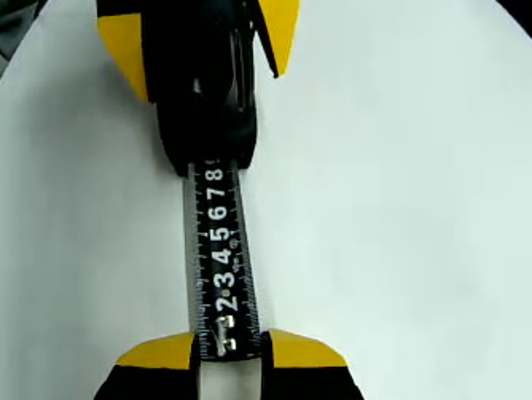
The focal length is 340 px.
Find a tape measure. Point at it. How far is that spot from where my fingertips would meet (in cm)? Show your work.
Where the fingertips would meet: at (242, 318), depth ~ 12.5 cm
Tape measure: at (225, 314), depth ~ 11.7 cm
Forward = object depth - fingertip depth = 11.7 - 12.5 = -0.8 cm
Right of the fingertips ~ -0.7 cm
Down from the fingertips ~ -0.5 cm
Distance = sqrt(forward**2 + right**2 + down**2) = sqrt((-0.8)**2 + (-0.7)**2 + (-0.5)**2) = 1.2 cm
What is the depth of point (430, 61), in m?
0.208
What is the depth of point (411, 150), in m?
0.166
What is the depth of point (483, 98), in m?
0.187
